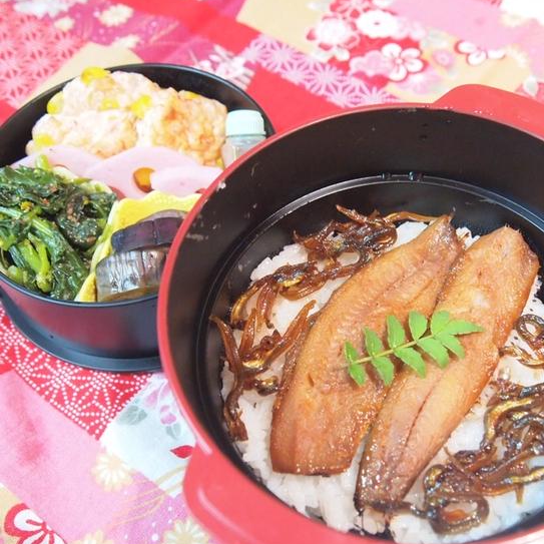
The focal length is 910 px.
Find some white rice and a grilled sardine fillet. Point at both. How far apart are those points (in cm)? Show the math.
White rice: at (465, 436), depth ≈ 26.5 cm
Grilled sardine fillet: at (455, 385), depth ≈ 25.9 cm
Gap across the image ≈ 1.6 cm
Depth gap = 26.5 - 25.9 = 0.6 cm
Distance = √(gap across the image² + depth gap²) = √(1.6² + 0.6²) = 1.7 cm
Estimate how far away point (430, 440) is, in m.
0.254
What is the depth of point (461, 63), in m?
0.385
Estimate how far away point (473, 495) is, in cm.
24.9
